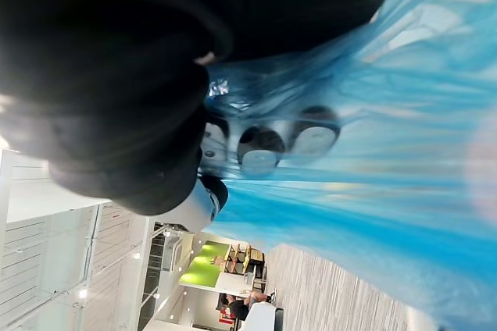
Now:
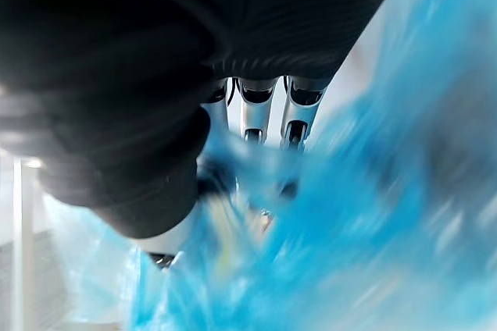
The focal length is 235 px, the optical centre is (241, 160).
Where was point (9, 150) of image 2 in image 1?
on the gripper
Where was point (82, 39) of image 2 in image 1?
on the gripper
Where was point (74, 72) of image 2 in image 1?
on the gripper
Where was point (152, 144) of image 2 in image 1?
on the gripper
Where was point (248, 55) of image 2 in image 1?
on the gripper
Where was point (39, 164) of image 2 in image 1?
on the gripper
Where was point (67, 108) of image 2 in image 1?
on the gripper
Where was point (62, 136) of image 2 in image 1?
on the gripper
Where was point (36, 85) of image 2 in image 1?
on the gripper
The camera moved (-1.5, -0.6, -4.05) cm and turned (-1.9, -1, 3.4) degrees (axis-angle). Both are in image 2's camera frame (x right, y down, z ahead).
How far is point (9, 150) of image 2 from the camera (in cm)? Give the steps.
Same point in image 1: it moves with the camera, so can't triangulate
Depth ≈ 4.8 cm
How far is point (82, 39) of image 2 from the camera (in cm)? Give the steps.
Same point in image 1: it moves with the camera, so can't triangulate
Depth ≈ 4.1 cm
